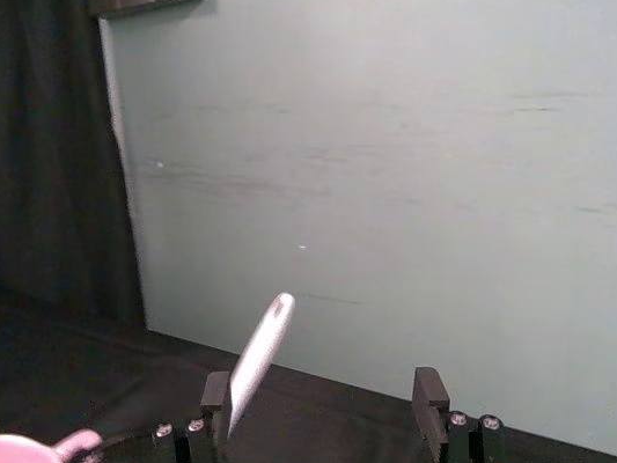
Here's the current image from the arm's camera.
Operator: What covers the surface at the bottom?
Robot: Dark cloth
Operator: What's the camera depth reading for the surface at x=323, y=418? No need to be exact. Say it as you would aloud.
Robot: Four hundred twenty-three millimetres
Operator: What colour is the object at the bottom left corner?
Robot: Pink
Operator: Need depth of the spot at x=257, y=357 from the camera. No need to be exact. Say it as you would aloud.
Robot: Two hundred thirty-two millimetres
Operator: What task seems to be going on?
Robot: Picking up or moving a utensil
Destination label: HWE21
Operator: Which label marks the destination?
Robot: HWE21
